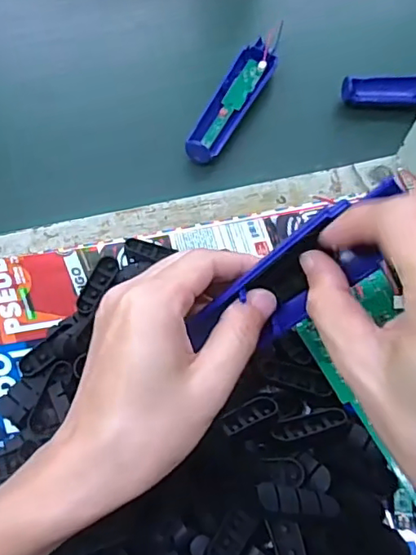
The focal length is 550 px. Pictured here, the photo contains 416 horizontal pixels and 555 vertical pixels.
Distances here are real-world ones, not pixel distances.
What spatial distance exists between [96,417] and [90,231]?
9.55 inches

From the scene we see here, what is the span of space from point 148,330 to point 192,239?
0.212 metres

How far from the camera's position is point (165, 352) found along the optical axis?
0.249 metres

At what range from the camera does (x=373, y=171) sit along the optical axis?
513mm

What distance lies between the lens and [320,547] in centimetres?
32.5

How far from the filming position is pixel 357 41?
63.6 centimetres

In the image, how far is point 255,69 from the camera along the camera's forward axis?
0.561 metres

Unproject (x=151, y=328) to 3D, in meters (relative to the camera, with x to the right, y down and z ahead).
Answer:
(-0.026, 0.022, 0.248)

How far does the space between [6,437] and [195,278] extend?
0.625ft

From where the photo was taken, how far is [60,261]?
0.423 m

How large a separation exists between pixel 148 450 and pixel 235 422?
0.120m

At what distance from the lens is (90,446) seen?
0.238 metres

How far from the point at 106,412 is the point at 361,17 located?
59.8 centimetres

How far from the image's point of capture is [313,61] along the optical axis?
618 mm

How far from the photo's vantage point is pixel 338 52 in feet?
2.055

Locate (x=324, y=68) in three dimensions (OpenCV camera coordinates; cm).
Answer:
(12.3, -22.8, 61.2)

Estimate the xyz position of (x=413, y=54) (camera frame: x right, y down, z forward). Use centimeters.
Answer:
(21.9, -24.4, 62.3)
